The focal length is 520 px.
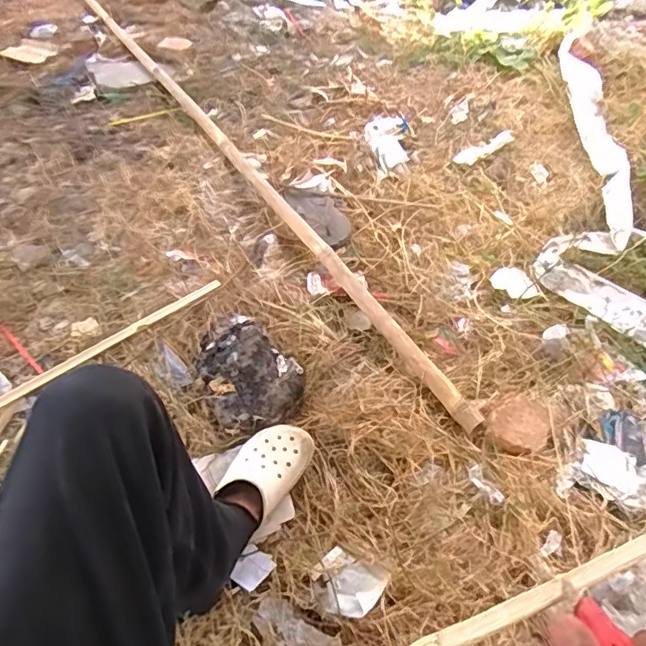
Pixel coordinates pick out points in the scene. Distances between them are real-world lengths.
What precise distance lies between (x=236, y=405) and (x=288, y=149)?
2.863ft

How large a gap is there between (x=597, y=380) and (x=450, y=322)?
0.30 meters

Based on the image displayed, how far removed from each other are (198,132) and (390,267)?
2.515ft

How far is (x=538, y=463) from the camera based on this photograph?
860 millimetres

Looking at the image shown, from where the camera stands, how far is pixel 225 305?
1.11 m

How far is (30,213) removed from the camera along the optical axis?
4.063 ft

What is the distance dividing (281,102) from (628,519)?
56.97 inches

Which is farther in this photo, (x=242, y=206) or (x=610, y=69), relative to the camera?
(x=610, y=69)

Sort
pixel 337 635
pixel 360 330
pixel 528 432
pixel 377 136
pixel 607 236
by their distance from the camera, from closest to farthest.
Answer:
pixel 337 635
pixel 528 432
pixel 360 330
pixel 607 236
pixel 377 136

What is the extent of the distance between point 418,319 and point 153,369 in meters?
0.55

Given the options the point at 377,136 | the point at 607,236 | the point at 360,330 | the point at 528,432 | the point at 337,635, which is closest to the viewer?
the point at 337,635

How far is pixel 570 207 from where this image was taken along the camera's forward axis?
50.08 inches

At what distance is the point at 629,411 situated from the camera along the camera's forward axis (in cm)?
95.4

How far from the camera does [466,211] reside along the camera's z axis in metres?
1.30

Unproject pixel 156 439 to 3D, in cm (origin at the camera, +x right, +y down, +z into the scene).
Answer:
(-15.1, 10.5, 47.0)

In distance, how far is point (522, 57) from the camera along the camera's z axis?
5.577 ft

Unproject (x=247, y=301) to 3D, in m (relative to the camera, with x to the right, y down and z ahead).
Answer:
(-0.163, -0.047, 1.121)

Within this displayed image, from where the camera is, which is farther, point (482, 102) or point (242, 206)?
point (482, 102)

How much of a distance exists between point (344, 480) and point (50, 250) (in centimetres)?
82.1

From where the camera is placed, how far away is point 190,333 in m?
1.05

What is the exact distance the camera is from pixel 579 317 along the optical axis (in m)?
1.08

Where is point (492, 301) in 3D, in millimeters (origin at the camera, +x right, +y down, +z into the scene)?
(367, -46, 1121)
